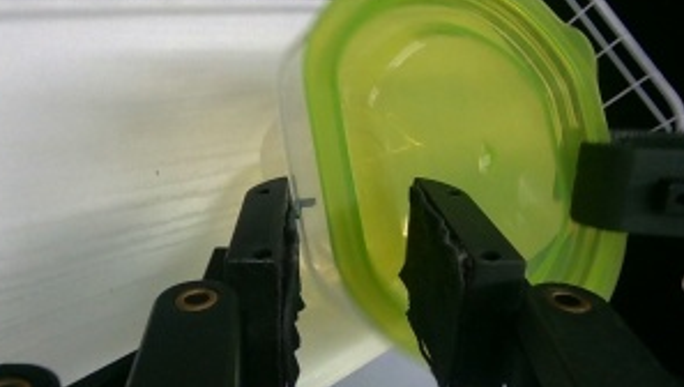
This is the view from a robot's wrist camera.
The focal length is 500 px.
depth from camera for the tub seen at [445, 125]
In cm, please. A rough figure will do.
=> 15 centimeters, roughly.
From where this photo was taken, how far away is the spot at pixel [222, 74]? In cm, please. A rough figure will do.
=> Looks like 18 centimeters.
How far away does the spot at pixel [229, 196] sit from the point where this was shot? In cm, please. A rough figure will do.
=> About 17 centimeters.
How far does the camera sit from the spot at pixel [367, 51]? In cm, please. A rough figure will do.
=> 14 centimeters, roughly.
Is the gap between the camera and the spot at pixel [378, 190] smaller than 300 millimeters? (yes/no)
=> yes
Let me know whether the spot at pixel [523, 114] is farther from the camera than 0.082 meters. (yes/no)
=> yes
